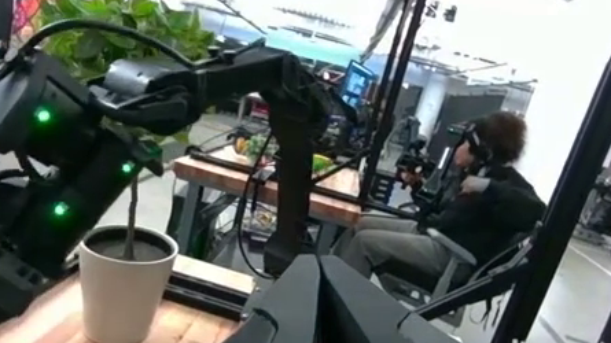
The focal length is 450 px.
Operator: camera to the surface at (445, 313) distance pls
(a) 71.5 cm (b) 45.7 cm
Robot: a
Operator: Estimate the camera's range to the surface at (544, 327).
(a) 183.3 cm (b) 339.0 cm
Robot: b
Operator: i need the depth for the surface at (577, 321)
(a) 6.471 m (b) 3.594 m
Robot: b
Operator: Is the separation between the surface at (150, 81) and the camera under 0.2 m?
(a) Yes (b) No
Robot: b
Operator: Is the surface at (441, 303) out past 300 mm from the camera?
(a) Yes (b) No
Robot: a
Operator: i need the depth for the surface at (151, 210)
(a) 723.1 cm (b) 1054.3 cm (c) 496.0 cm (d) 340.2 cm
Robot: d
